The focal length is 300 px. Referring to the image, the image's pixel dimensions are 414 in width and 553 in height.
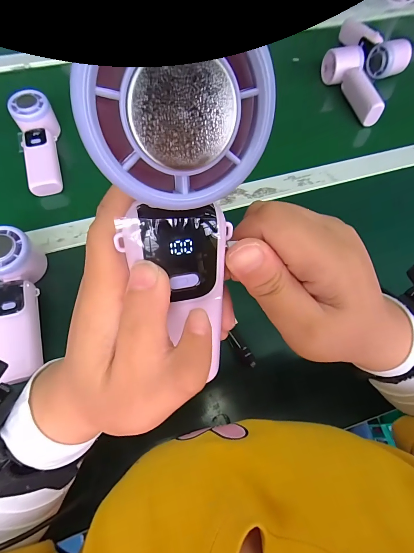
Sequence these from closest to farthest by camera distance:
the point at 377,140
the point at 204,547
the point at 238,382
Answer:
the point at 204,547, the point at 238,382, the point at 377,140

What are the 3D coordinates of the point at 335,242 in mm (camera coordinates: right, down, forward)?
(57, -15, 132)

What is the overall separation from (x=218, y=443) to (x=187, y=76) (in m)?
0.240

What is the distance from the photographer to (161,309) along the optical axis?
0.114m

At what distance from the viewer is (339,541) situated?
0.163 m

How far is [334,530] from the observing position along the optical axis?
16.9 centimetres

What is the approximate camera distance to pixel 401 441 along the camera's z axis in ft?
0.860

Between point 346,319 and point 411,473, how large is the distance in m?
0.142

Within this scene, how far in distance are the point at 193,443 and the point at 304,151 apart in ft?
2.267

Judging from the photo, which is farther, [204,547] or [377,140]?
[377,140]

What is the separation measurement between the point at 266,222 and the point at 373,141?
92.1cm

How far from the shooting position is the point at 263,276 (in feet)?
0.437

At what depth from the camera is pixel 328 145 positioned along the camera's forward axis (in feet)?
2.164

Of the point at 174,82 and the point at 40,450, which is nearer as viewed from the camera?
the point at 174,82

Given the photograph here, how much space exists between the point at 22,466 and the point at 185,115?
0.626 feet

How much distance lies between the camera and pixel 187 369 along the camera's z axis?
0.362 ft

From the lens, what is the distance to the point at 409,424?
258 millimetres

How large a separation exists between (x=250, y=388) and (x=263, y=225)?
36.4cm

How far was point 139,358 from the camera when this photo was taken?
0.112 m

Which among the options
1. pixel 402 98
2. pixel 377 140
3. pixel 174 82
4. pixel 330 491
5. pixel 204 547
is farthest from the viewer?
pixel 377 140

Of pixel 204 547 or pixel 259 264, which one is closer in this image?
pixel 259 264

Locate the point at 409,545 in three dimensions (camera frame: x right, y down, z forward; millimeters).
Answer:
(103, 137, 151)

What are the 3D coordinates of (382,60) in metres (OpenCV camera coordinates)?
(0.331, -0.405, 0.565)
